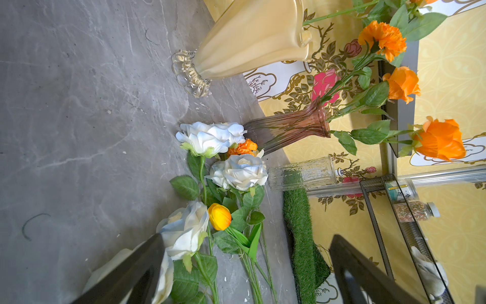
the orange marigold at (245, 148) forward offset from the jaw tips along the gripper's axis: 27cm
